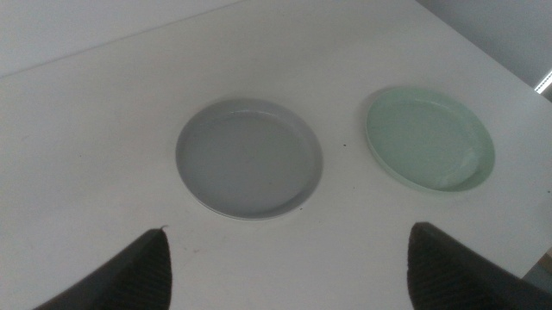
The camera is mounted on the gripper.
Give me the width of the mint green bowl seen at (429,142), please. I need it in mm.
181
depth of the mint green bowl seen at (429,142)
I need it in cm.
56.3
